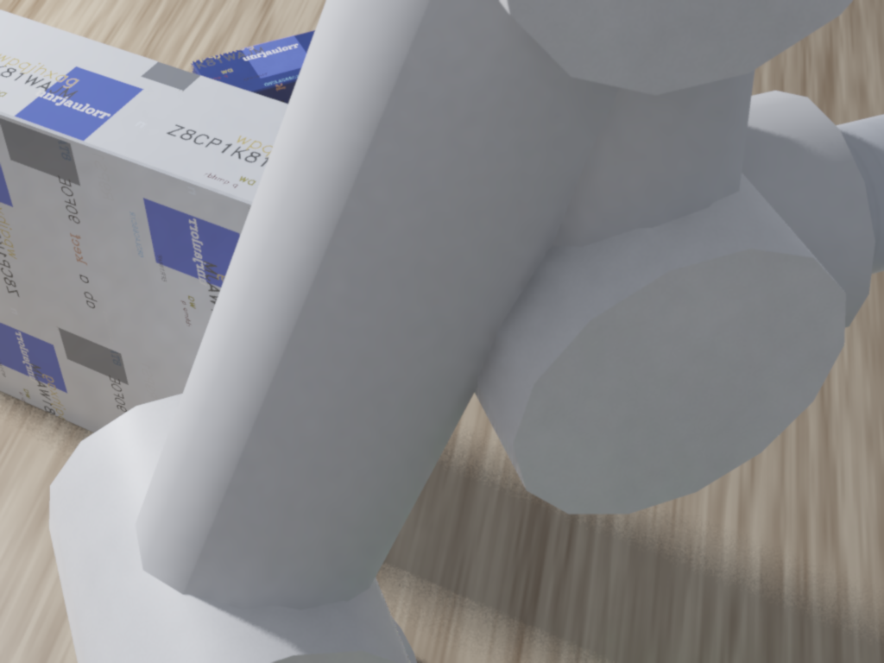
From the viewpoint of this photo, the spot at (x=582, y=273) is 13.3 in away.
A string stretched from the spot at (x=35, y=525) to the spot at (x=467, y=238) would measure 14.0 in.
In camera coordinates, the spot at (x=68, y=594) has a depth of 17.4 in.
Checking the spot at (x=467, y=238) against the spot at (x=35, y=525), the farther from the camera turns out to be the spot at (x=35, y=525).
